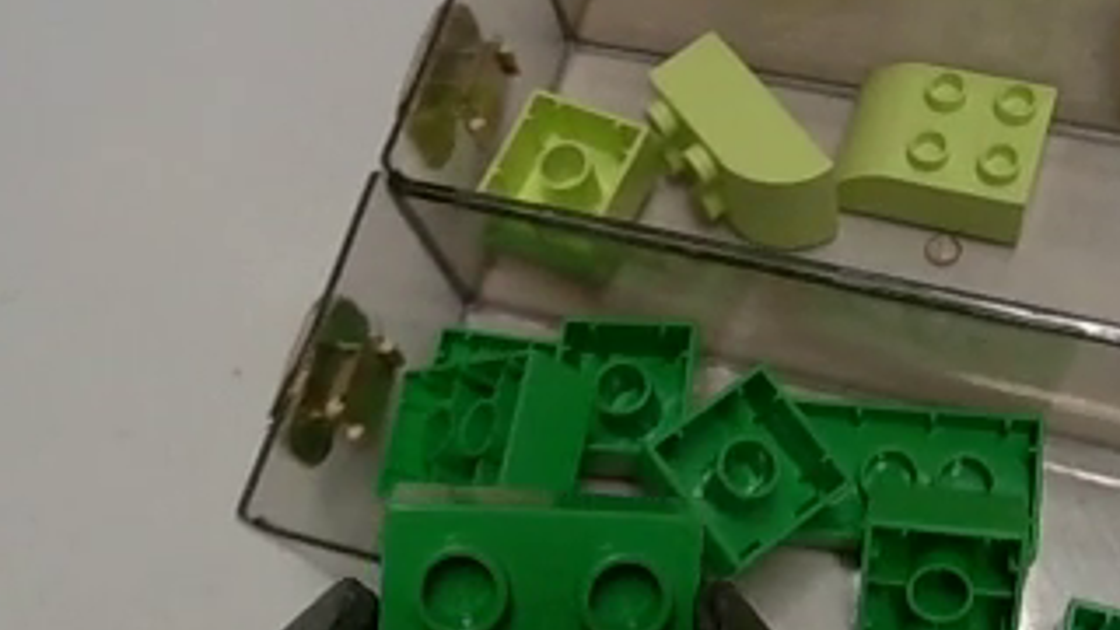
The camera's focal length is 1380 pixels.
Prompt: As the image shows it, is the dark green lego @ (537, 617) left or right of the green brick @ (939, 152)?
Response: left

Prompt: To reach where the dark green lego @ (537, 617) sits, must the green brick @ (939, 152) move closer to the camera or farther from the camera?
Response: closer

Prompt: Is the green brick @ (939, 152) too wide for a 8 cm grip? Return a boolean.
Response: false

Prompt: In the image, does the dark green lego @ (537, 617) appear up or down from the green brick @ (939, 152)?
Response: down

